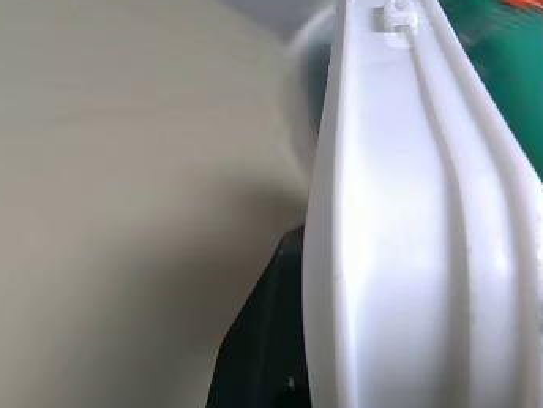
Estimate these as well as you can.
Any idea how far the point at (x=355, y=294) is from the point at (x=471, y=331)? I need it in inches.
That's roughly 0.6 inches.
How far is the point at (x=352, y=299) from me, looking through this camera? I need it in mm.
75 millimeters.
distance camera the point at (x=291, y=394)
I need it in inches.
The camera is 3.1 inches from the point at (x=291, y=394).
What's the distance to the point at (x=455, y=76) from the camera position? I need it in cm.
Roughly 10.5 centimeters.
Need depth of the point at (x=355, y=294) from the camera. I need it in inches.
I'd say 3.0 inches.
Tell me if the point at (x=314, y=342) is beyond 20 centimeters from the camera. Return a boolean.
False
